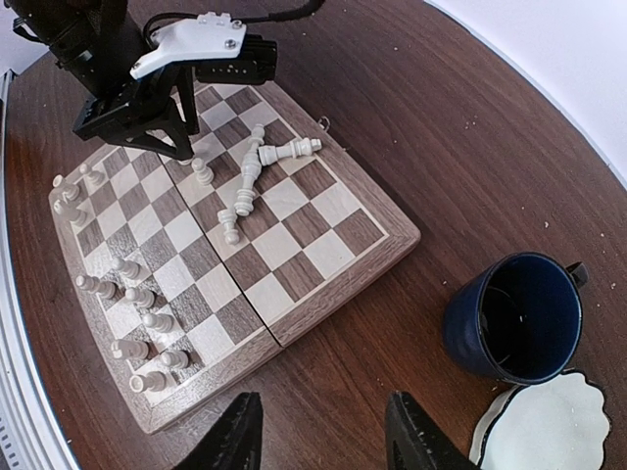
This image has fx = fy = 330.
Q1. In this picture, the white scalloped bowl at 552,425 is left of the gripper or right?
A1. Hmm, right.

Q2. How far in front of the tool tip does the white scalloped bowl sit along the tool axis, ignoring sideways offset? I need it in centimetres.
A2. The white scalloped bowl: 6.1 centimeters.

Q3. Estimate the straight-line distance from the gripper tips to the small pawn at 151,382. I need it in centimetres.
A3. The small pawn at 151,382 is 19.0 centimeters away.

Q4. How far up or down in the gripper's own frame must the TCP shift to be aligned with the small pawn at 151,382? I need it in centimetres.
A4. It's 10.6 centimeters down.

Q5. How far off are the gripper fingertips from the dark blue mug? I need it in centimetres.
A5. approx 22.9 centimeters

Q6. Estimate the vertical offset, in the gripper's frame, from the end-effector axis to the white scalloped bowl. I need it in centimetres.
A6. Jog 15.4 centimeters down.

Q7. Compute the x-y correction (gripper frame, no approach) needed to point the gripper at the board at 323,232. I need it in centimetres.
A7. It's 0.2 centimeters right and 2.0 centimeters down in the gripper's frame.

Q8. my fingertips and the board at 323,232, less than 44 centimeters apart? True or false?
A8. true

